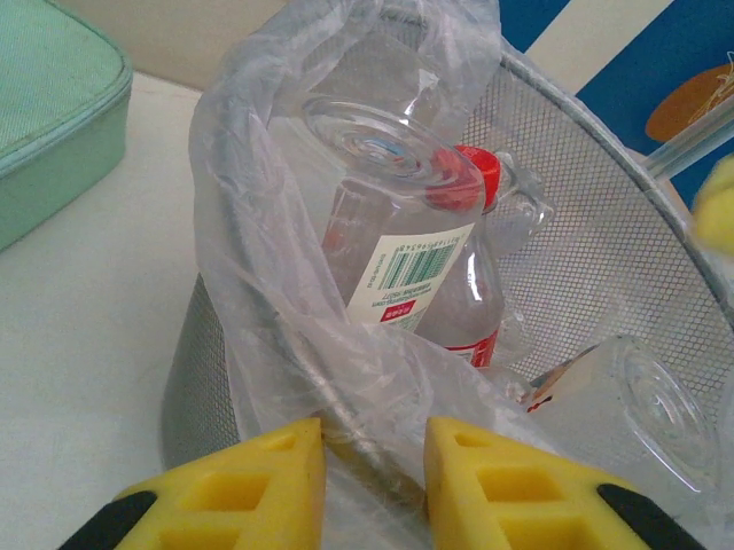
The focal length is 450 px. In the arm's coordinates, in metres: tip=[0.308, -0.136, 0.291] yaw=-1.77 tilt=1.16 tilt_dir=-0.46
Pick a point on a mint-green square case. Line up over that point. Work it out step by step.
Mint-green square case: pixel (64, 77)
Going straight down, the gripper lands at: (375, 442)
Error right in the picture ≈ -0.154 m
Error up in the picture ≈ 0.283 m
Picture right, in the arm's axes = (cos(yaw), sin(yaw)) = (cos(-1.77), sin(-1.77)) = (-0.198, -0.980)
Picture up, in the arm's axes = (-sin(yaw), cos(yaw)) = (0.980, -0.198)
Move = error right × picture right + error up × picture up = -0.154 × (-0.198, -0.980) + 0.283 × (0.980, -0.198) = (0.308, 0.095) m
Target = tip + move = (0.308, -0.136) + (0.308, 0.095) = (0.616, -0.041) m
Length of the move = √(0.308² + 0.095²) = 0.322 m
Lined up to begin with (within 0.02 m)? 0.322 ≥ 0.02, so no
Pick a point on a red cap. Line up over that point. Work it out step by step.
Red cap: pixel (483, 159)
Going straight down, the gripper lands at: (375, 442)
Error right in the picture ≈ 0.042 m
Error up in the picture ≈ 0.104 m
Picture right, in the arm's axes = (cos(yaw), sin(yaw)) = (cos(-1.77), sin(-1.77)) = (-0.198, -0.980)
Picture up, in the arm's axes = (-sin(yaw), cos(yaw)) = (0.980, -0.198)
Move = error right × picture right + error up × picture up = 0.042 × (-0.198, -0.980) + 0.104 × (0.980, -0.198) = (0.094, -0.062) m
Target = tip + move = (0.308, -0.136) + (0.094, -0.062) = (0.402, -0.198) m
Length of the move = √(0.094² + (-0.062)²) = 0.113 m
Lined up to begin with (within 0.02 m)? 0.113 ≥ 0.02, so no
